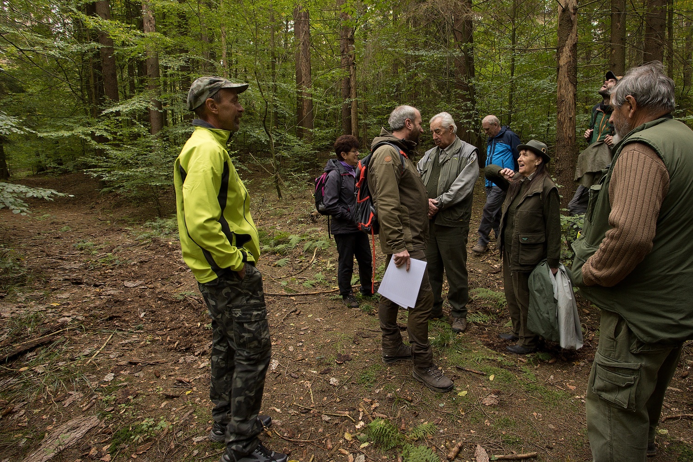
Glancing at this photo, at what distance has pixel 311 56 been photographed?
50.1ft

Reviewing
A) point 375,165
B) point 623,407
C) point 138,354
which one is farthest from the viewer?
point 138,354

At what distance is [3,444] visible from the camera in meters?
2.64

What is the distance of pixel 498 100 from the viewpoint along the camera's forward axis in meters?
9.53

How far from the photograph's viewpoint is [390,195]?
3107 mm

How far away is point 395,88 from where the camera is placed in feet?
37.0

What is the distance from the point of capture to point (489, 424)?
2789mm

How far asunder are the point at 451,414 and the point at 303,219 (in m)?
6.64

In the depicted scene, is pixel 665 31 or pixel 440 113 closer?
pixel 440 113

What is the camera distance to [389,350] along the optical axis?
11.8 ft

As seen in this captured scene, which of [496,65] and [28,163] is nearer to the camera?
[496,65]

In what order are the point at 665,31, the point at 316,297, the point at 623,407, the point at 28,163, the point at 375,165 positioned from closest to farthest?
the point at 623,407 → the point at 375,165 → the point at 316,297 → the point at 665,31 → the point at 28,163

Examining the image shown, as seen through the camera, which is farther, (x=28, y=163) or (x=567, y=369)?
(x=28, y=163)

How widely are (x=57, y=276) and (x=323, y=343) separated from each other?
15.3 ft

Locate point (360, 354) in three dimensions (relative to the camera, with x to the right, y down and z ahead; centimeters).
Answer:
(15, 134, 383)

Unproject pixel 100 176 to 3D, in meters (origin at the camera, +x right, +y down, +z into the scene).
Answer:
(-10.06, -2.23, 14.31)

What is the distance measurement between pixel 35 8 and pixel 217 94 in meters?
10.4

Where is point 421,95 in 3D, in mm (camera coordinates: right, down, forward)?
(2239, -4030, 10461)

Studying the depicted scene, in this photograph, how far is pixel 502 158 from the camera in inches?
240

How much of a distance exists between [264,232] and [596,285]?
6.87 m

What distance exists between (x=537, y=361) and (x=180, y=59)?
1131 centimetres

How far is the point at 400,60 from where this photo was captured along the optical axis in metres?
10.7

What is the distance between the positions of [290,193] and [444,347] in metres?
8.38
